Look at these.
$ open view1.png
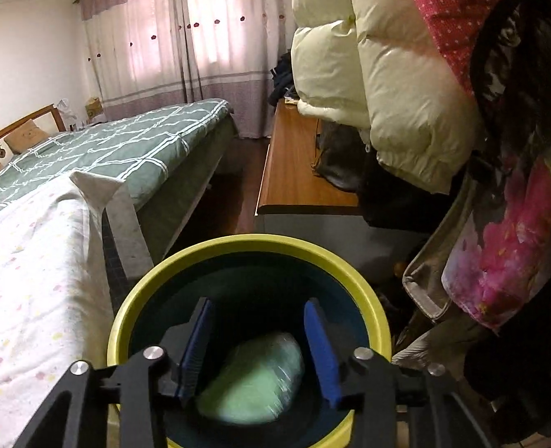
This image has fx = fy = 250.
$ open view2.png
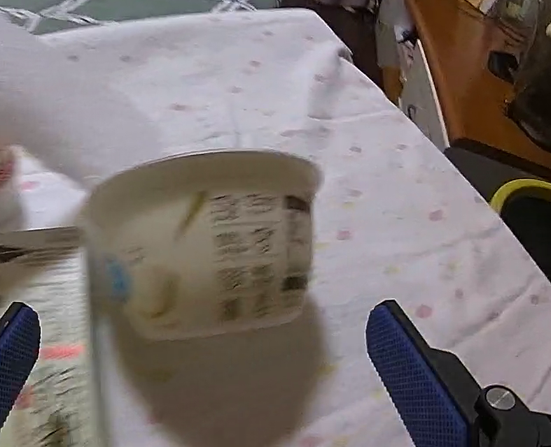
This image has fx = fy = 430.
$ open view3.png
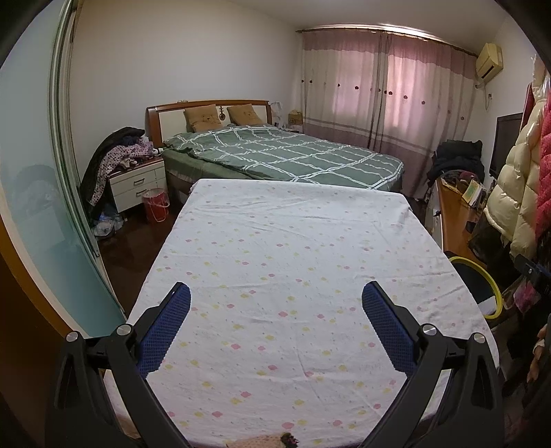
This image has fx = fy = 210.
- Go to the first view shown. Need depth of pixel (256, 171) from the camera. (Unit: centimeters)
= 221.4
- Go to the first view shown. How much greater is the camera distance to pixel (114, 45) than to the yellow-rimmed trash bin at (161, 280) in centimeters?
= 186.3
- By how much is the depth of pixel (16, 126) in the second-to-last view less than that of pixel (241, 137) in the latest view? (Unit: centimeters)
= 206.7
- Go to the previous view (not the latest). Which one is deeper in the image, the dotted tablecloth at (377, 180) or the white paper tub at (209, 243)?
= dotted tablecloth
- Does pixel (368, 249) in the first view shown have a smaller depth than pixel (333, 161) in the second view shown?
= No
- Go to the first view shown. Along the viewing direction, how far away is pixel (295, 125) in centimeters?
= 113.2
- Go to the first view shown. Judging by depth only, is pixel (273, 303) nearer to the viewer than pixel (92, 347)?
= No
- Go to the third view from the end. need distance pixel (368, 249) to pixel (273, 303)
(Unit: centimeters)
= 40.6
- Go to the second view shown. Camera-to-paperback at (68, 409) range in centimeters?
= 12.0
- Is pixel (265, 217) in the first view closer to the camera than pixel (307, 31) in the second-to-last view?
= No
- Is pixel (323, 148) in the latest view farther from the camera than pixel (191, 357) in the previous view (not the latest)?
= Yes
